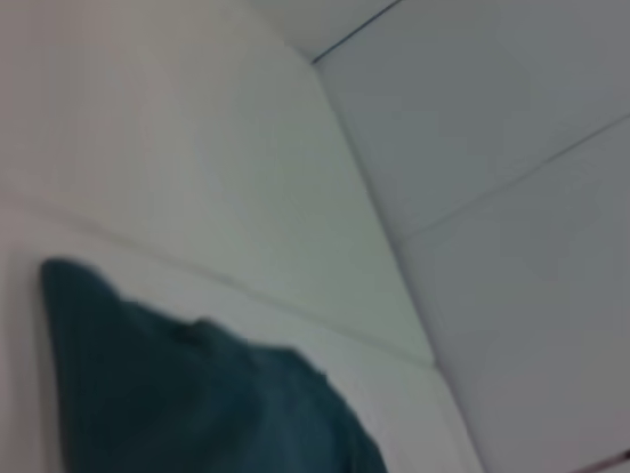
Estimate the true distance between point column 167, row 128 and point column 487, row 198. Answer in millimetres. Close to 520 mm.
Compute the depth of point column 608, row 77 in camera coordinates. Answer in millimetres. Roughly 928 mm from the viewpoint.
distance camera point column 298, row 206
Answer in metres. It's about 0.786 m away.
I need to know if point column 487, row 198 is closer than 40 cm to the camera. no
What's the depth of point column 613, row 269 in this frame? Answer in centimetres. The camera is 86.5 cm from point column 613, row 269.
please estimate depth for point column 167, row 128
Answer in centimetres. Approximately 61.2 cm.
